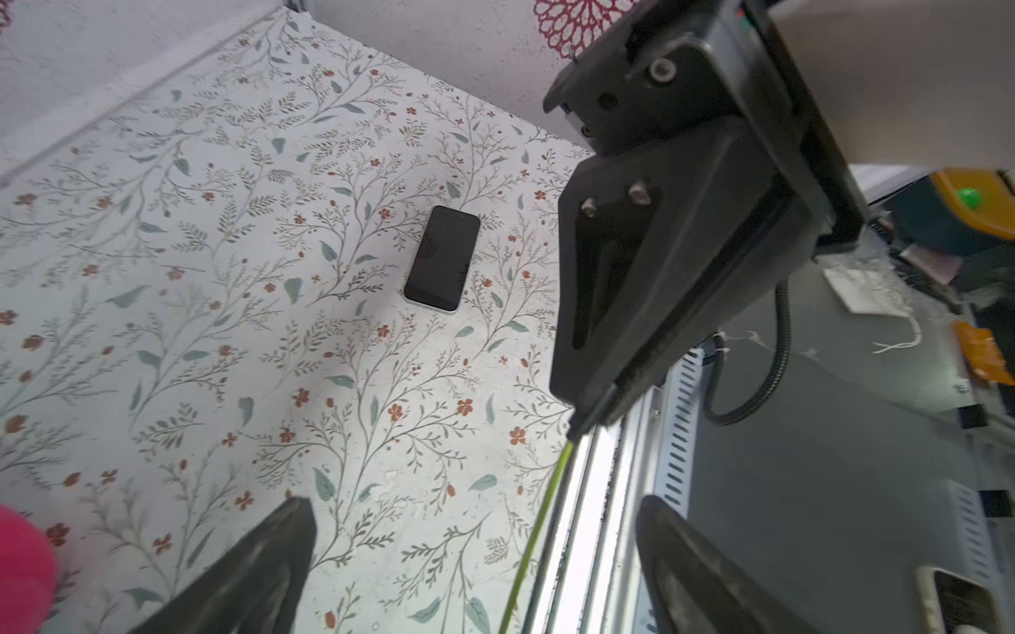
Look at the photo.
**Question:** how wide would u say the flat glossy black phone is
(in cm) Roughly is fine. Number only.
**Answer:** 7

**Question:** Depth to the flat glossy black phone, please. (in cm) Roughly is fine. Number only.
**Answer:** 44

